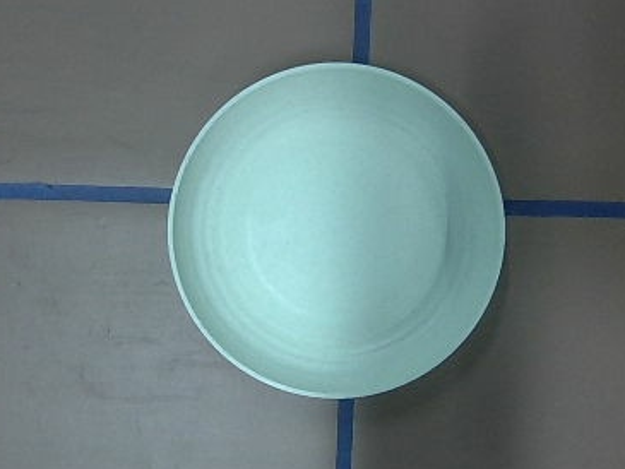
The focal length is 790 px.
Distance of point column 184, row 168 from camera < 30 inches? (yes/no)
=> yes
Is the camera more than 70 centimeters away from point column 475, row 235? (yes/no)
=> no
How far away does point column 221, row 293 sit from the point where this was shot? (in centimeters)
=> 49.2 centimeters
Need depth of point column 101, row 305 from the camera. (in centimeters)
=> 50.2 centimeters
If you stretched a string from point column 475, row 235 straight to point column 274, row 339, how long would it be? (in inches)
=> 5.5 inches
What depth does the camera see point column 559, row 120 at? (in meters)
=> 0.489 meters
